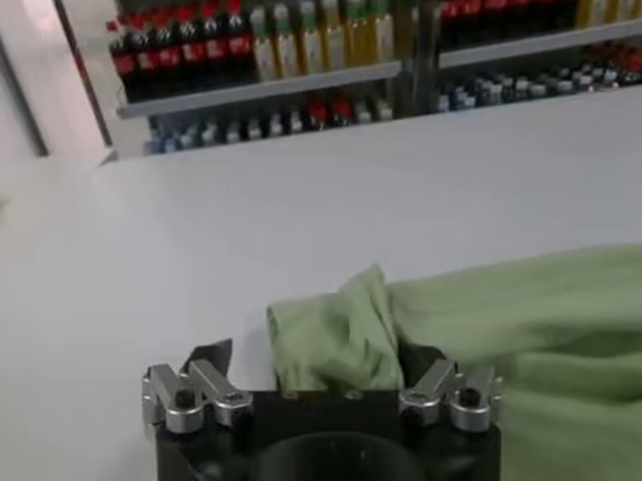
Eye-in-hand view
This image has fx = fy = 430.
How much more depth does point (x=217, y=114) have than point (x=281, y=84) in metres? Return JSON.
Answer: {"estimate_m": 0.25}
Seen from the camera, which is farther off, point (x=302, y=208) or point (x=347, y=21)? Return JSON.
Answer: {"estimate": "point (x=347, y=21)"}
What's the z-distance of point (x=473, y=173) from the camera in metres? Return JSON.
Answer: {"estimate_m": 0.45}
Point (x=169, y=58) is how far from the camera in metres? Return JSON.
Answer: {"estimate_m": 1.27}
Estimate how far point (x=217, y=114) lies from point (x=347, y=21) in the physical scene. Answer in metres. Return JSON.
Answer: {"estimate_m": 0.56}
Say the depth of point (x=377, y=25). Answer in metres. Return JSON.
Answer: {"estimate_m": 1.29}
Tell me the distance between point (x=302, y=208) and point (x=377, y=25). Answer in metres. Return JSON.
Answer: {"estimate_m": 1.07}
